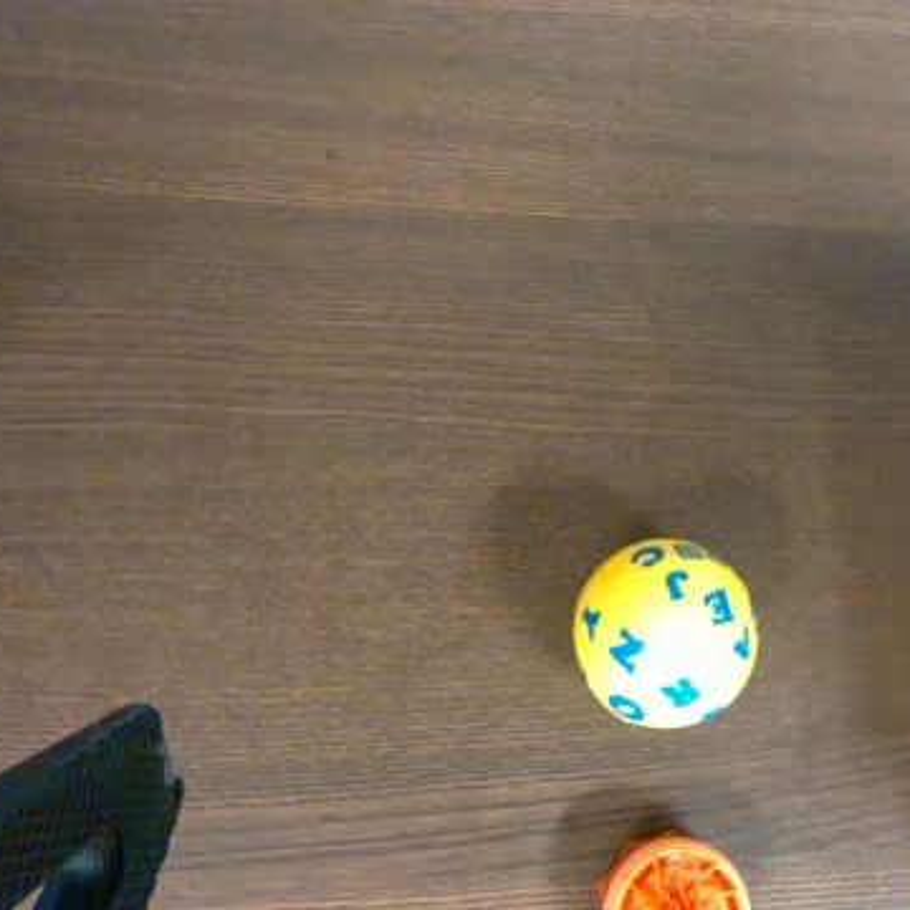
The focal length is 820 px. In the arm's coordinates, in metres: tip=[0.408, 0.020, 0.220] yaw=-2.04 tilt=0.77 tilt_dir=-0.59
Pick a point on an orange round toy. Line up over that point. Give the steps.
Orange round toy: at (673, 873)
Where the gripper would land: (497, 725)
Offset right in the image ~ 0.062 m
Offset up in the image ~ -0.049 m
Image right, in the arm's axes = (cos(yaw), sin(yaw)) = (cos(-2.04), sin(-2.04)) = (-0.452, -0.892)
Image up, in the arm's axes = (-sin(yaw), cos(yaw)) = (0.892, -0.452)
Move = offset right * image right + offset up * image up = 0.062 * (-0.452, -0.892) + (-0.049) * (0.892, -0.452) = (-0.072, -0.033) m
Target = tip + move = (0.408, 0.020) + (-0.072, -0.033) = (0.336, -0.013) m
Length of the move = sqrt((-0.072)**2 + (-0.033)**2) = 0.079 m
Lined up to begin with (within 0.02 m)? 0.079 >= 0.02, so no
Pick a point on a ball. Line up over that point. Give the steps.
Ball: at (666, 635)
Where the gripper would land: (497, 725)
Offset right in the image ~ 0.051 m
Offset up in the image ~ 0.029 m
Image right, in the arm's axes = (cos(yaw), sin(yaw)) = (cos(-2.04), sin(-2.04)) = (-0.452, -0.892)
Image up, in the arm's axes = (-sin(yaw), cos(yaw)) = (0.892, -0.452)
Move = offset right * image right + offset up * image up = 0.051 * (-0.452, -0.892) + 0.029 * (0.892, -0.452) = (0.003, -0.059) m
Target = tip + move = (0.408, 0.020) + (0.003, -0.059) = (0.411, -0.039) m
Length of the move = sqrt(0.003**2 + (-0.059)**2) = 0.059 m
Lined up to begin with (within 0.02 m)? 0.059 >= 0.02, so no
